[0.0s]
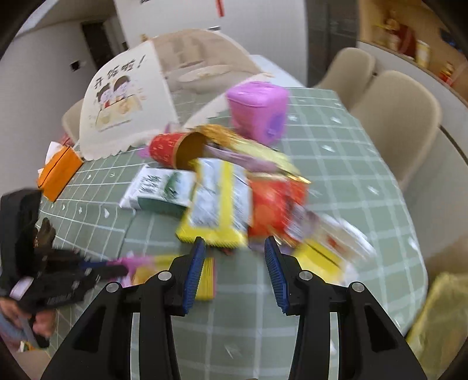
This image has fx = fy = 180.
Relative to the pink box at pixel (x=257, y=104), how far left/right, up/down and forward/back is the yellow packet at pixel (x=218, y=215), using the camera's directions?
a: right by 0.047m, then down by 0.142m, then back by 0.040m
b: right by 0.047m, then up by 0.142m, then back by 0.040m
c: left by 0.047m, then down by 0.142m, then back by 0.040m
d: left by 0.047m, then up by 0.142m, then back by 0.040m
c: left by 0.047m, then down by 0.142m, then back by 0.040m
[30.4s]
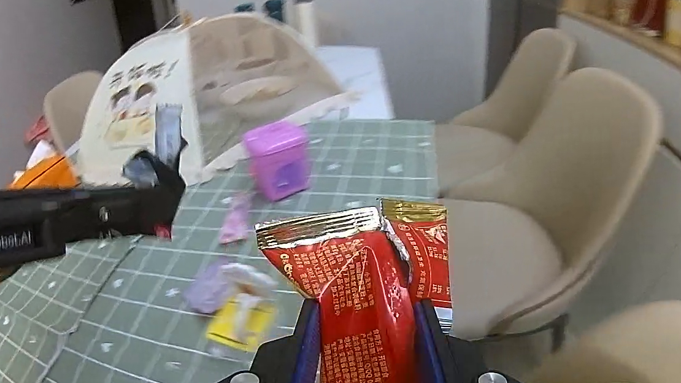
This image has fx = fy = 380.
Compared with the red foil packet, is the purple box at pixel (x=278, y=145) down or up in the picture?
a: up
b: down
a: up
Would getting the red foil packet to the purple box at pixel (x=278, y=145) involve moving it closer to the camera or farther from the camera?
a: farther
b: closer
a: farther
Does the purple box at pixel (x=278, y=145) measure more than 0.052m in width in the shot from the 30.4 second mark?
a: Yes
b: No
a: Yes
